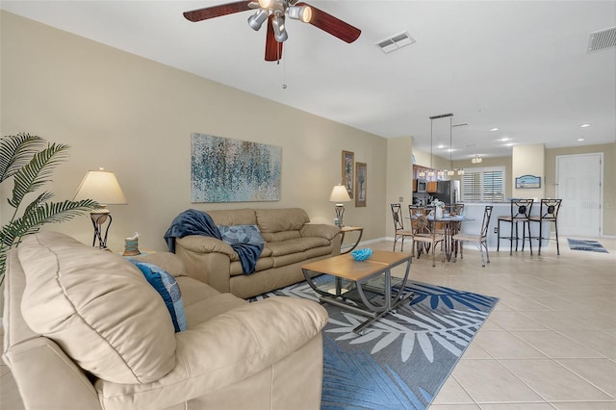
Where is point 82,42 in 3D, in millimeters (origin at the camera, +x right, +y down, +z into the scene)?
(-2208, -1587, 2854)

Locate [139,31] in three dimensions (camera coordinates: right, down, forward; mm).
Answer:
(-1607, -1653, 2775)

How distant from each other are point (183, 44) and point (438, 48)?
2648mm

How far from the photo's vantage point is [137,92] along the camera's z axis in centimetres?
322

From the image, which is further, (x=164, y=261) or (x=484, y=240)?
(x=484, y=240)

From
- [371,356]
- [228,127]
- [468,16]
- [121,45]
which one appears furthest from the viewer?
[228,127]

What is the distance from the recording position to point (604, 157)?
8.05 metres

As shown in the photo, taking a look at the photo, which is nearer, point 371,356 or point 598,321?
point 371,356

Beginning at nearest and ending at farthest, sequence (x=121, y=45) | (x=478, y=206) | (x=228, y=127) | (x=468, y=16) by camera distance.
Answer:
(x=468, y=16), (x=121, y=45), (x=228, y=127), (x=478, y=206)

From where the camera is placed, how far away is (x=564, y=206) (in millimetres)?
8547

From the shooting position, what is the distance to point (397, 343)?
87.8 inches

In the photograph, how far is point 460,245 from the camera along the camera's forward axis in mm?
5328

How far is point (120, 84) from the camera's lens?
310 centimetres

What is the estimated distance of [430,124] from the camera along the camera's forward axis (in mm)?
6105

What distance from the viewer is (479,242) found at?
4.69 meters

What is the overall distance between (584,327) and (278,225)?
11.1 ft

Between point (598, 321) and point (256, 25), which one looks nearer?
point (256, 25)

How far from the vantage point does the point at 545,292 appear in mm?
3426

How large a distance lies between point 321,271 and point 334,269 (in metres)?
0.11

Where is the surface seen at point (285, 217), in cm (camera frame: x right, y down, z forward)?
(-34, 18, 437)

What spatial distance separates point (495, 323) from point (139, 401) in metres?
2.82

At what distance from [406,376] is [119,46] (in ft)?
13.0

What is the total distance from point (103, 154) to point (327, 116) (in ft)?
12.4
